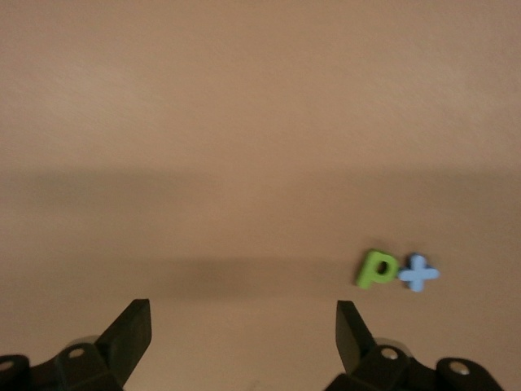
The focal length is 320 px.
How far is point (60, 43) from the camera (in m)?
0.227
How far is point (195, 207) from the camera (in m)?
0.246
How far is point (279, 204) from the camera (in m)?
0.244
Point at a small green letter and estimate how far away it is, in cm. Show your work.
Location: (369, 274)
Edges: (363, 266), (393, 278)
Size in pixels = √((393 - 363)² + (278 - 266)²) = 32 px
Actual size ≈ 2.6 cm
Distance from the camera = focal length × actual size / size in pixels = 320 × 2.6 / 32 = 26.0 cm
